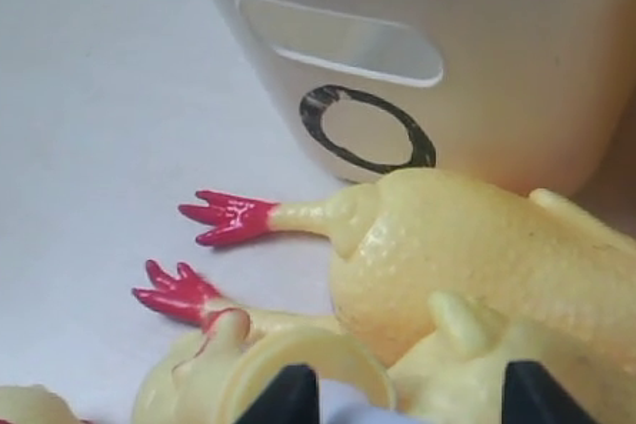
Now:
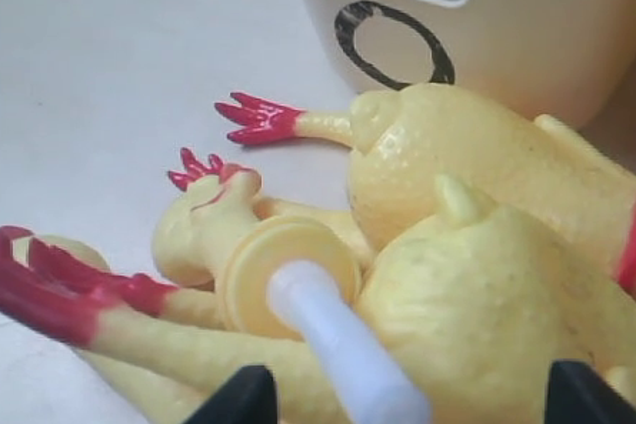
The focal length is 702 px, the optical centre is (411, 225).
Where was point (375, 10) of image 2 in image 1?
[341, 94]
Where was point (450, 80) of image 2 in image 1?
[432, 160]
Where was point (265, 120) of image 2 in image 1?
[235, 218]
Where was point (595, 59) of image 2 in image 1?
[587, 122]
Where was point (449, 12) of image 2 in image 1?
[422, 91]
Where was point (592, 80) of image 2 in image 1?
[586, 143]
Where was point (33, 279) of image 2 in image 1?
out of view
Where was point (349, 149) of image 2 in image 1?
[329, 241]
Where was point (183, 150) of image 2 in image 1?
[148, 263]
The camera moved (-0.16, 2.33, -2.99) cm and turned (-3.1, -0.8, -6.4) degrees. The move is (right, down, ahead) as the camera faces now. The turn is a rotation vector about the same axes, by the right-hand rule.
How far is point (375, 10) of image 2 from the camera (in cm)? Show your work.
Match in image 1: (341, 94)
Lens distortion: small
With the camera's turn undone = (341, 94) rotated by (3.1, 0.8, 6.4) degrees = (367, 48)
Disparity in y = 48 - 10 = 38 px
Pixels from centre = 48 - 225 = -177 px
Depth = (focal length · move down - pixels from centre · move ahead) / disparity = (702 · 2.33 - (-177) · (-2.99)) / 38 = (1635.66 - 529.23) / 38 = 1106.43 / 38 = 29.1 cm
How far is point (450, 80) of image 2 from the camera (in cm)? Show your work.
Match in image 1: (432, 160)
Lens distortion: small
With the camera's turn undone = (432, 160) rotated by (3.1, 0.8, 6.4) degrees = (451, 125)
Disparity in y = 125 - 80 = 45 px
Pixels from centre = 125 - 225 = -100 px
Depth = (focal length · move down - pixels from centre · move ahead) / disparity = (702 · 2.33 - (-100) · (-2.99)) / 45 = (1635.66 - 299) / 45 = 1336.66 / 45 = 29.7 cm
